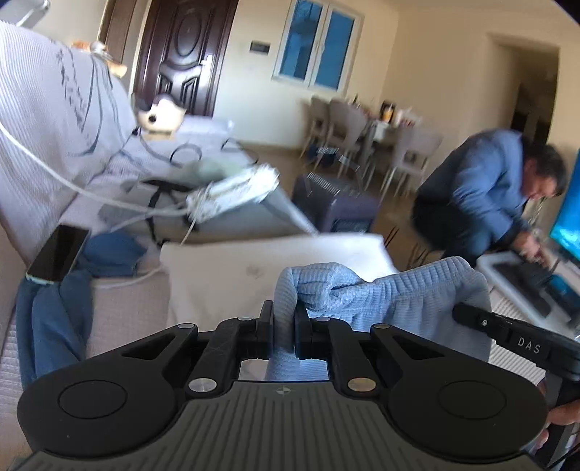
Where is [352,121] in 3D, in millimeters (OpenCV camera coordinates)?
(656, -1127, 2326)

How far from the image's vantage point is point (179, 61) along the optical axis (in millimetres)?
2534

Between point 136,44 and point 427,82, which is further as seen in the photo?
point 427,82

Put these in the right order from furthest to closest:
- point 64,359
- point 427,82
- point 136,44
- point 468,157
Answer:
point 427,82 > point 136,44 > point 468,157 > point 64,359

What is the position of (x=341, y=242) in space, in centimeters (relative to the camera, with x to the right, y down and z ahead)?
(8.1, 0.1, 37.2)

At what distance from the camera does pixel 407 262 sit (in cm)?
118.0

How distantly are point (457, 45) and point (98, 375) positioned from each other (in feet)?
12.30

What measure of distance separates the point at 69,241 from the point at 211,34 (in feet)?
10.60

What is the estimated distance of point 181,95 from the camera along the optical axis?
2797 millimetres

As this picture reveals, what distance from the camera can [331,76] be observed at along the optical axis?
3.13 metres

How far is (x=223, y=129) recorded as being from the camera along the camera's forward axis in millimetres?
1585

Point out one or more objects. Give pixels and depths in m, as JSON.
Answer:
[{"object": "folded white garment", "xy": [253, 268], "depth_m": 0.314}, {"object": "light blue knitted garment", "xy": [381, 294], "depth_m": 0.163}, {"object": "dark blue garment", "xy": [54, 304], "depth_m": 0.229}, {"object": "power strip", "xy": [232, 191], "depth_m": 0.469}, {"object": "phone", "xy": [58, 253], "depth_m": 0.327}]

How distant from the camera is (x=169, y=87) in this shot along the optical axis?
2.68 m

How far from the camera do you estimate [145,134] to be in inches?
44.43

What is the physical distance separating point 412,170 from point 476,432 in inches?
104.28

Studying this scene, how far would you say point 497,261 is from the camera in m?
0.67

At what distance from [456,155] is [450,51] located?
2643 mm

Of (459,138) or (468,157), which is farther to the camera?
(459,138)
